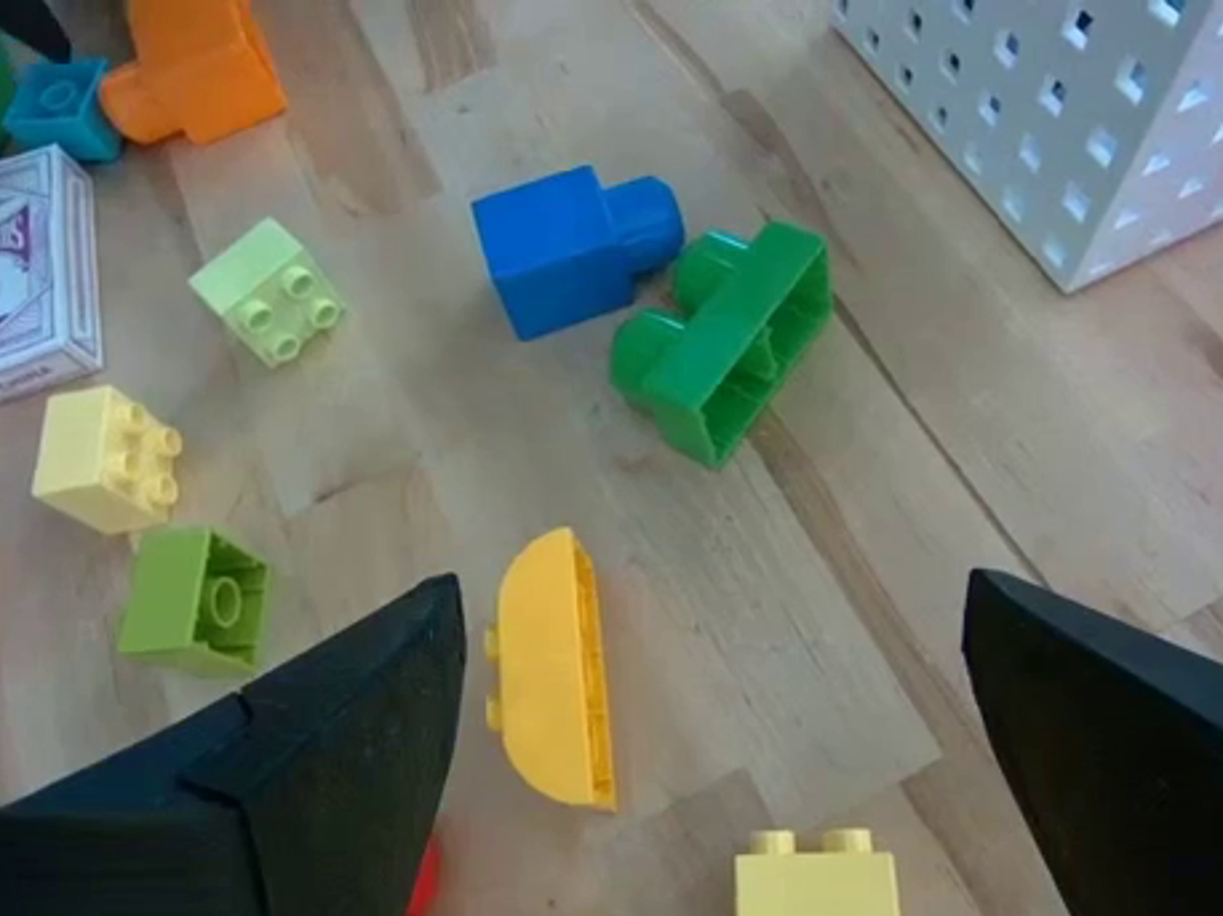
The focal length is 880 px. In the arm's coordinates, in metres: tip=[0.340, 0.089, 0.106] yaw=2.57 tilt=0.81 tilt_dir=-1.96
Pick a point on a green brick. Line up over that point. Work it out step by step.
Green brick: at (724, 335)
Where the gripper would land: (789, 755)
Error right in the image ~ -0.008 m
Error up in the image ~ 0.102 m
Image right, in the arm's axes = (cos(yaw), sin(yaw)) = (cos(2.57), sin(2.57)) = (-0.841, 0.541)
Image up, in the arm's axes = (-sin(yaw), cos(yaw)) = (-0.541, -0.841)
Move = error right * image right + error up * image up = -0.008 * (-0.841, 0.541) + 0.102 * (-0.541, -0.841) = (-0.048, -0.090) m
Target = tip + move = (0.340, 0.089) + (-0.048, -0.090) = (0.292, -0.001) m
Length of the move = sqrt((-0.048)**2 + (-0.090)**2) = 0.102 m
Already lined up (within 0.02 m)? 0.102 >= 0.02, so no
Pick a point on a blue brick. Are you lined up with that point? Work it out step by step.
Blue brick: at (564, 247)
Where the gripper would land: (789, 755)
Error right in the image ~ -0.052 m
Error up in the image ~ 0.135 m
Image right, in the arm's axes = (cos(yaw), sin(yaw)) = (cos(2.57), sin(2.57)) = (-0.841, 0.541)
Image up, in the arm's axes = (-sin(yaw), cos(yaw)) = (-0.541, -0.841)
Move = error right * image right + error up * image up = -0.052 * (-0.841, 0.541) + 0.135 * (-0.541, -0.841) = (-0.029, -0.142) m
Target = tip + move = (0.340, 0.089) + (-0.029, -0.142) = (0.311, -0.053) m
Length of the move = sqrt((-0.029)**2 + (-0.142)**2) = 0.145 m
Lined up (within 0.02 m)? 0.145 >= 0.02, so no
